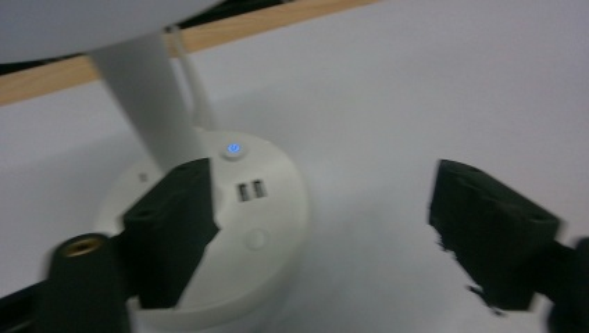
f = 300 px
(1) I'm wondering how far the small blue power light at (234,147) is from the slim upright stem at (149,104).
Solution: Around 90 mm.
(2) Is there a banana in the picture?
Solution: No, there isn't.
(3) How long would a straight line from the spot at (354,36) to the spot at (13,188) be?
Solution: Around 335 mm.
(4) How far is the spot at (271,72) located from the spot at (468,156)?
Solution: Around 189 mm.
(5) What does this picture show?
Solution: A white device with a round base, a post and a glowing blue power symbol stands on a white surface, with dark gripper fingers in the foreground.
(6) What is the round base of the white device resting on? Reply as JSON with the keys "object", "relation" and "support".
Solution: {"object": "round white base", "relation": "on", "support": "white surface"}
